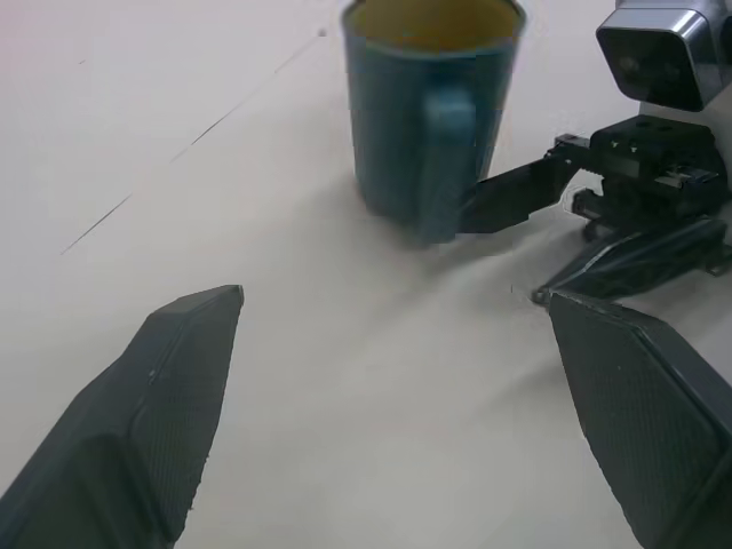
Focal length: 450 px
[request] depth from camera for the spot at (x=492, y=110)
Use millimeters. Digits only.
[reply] 206
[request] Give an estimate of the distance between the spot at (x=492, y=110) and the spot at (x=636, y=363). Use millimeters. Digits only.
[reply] 164
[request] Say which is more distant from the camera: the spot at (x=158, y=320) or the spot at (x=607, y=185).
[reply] spot at (x=607, y=185)
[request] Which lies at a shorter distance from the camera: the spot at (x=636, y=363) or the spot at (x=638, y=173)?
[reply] spot at (x=636, y=363)
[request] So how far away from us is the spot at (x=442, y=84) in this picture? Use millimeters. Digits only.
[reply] 184
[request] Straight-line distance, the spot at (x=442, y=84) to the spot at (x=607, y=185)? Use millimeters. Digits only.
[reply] 88
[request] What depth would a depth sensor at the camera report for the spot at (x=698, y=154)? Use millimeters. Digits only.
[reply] 179
